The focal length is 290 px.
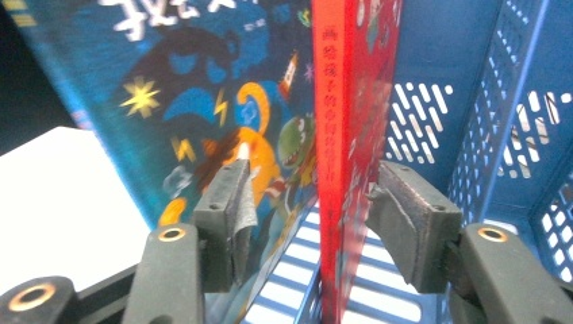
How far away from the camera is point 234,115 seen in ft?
0.619

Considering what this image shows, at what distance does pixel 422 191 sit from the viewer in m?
0.080

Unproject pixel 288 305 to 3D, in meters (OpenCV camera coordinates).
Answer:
(0.002, 0.121, 0.247)

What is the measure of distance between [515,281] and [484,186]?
13.5 cm

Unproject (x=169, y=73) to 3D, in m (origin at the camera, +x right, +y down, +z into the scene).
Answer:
(-0.056, -0.043, 0.142)

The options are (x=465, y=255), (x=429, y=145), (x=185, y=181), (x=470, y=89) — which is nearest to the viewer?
(x=465, y=255)

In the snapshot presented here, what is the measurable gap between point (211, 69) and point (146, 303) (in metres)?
0.141

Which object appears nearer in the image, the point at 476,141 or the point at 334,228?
the point at 334,228

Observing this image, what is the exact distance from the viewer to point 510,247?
0.060 meters

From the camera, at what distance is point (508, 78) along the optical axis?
0.160 metres

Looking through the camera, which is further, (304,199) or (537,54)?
(304,199)

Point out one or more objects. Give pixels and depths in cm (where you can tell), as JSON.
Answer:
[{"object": "blue cartoon-covered book", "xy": [202, 87], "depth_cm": 16.1}, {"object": "rack", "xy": [473, 101]}]

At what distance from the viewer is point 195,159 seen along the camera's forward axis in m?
0.165

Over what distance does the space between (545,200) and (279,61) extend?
275mm

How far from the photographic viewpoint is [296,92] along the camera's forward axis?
25.9 cm

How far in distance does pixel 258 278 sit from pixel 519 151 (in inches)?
10.19

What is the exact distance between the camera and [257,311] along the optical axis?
0.244 m

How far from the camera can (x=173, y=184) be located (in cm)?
15.4
